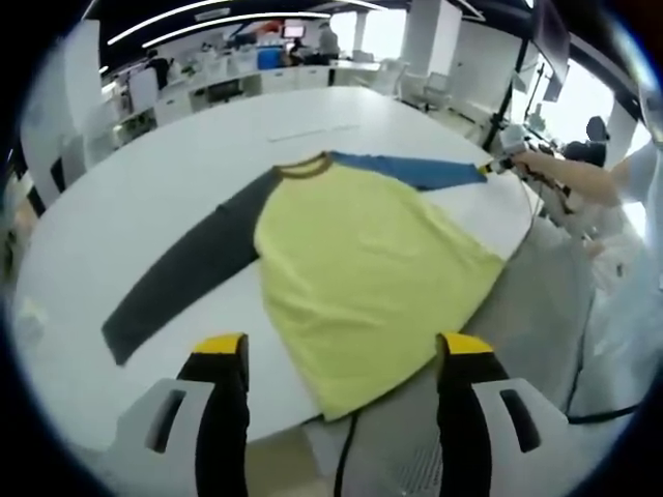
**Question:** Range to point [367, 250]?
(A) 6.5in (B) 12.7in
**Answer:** (B)

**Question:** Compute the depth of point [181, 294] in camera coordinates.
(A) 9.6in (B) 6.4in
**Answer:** (A)

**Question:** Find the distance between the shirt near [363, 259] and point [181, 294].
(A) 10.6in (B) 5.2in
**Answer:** (A)

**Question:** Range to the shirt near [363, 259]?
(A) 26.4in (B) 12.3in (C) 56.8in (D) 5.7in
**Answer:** (B)

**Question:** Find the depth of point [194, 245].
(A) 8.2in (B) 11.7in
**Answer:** (B)

